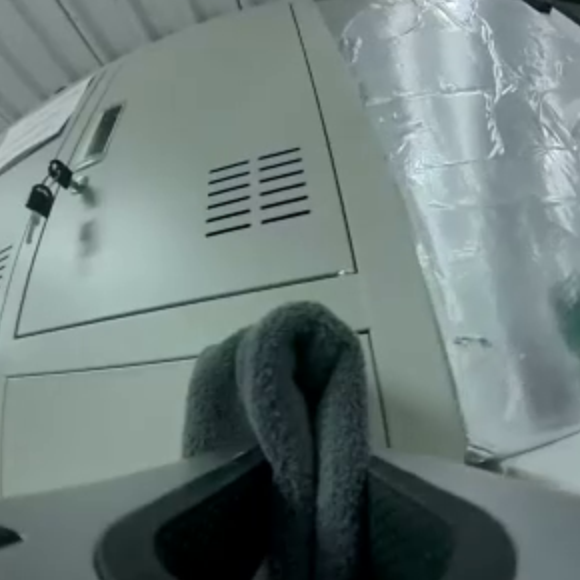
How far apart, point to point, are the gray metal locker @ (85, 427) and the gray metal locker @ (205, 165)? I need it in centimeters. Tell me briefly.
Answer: Best guess: 19.2cm.
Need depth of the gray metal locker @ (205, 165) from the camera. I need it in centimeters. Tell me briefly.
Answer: About 20.6cm from the camera.
